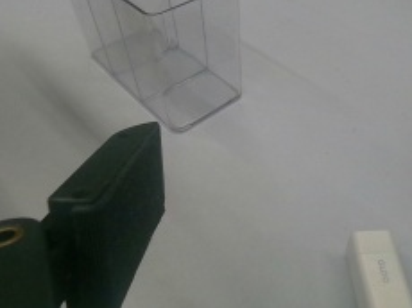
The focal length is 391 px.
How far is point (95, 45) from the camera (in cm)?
28.7
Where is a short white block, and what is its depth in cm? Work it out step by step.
Pixel: (386, 287)
Endpoints: (355, 293), (405, 279)
Span in the image = √((405 - 355)² + (293 - 279)²) = 52 px
Real span ≈ 2.2 cm
Distance from the camera = focal length · real span / span in the image = 391 · 2.2 / 52 = 16.5 cm
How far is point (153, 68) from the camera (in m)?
0.222
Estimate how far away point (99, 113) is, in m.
0.269
